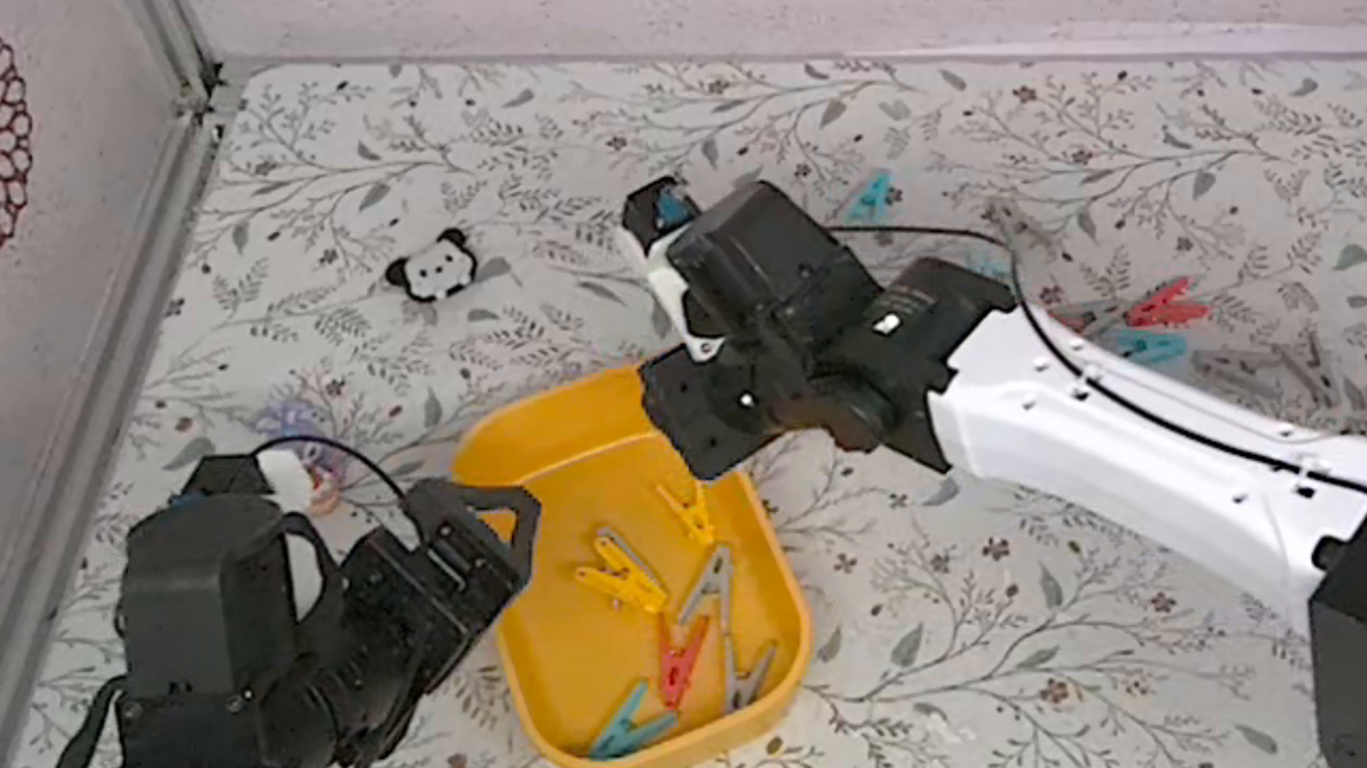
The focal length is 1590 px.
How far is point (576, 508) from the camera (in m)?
0.998
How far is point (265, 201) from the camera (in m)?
1.165
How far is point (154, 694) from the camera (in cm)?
57.9
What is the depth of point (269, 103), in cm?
122.4
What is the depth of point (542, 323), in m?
1.091
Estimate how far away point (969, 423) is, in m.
0.641
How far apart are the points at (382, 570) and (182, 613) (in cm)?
12.3
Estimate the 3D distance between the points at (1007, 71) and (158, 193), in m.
0.666
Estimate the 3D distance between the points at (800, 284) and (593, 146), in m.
0.527
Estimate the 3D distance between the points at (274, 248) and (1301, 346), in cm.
72.4
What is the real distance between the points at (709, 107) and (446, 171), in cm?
20.2
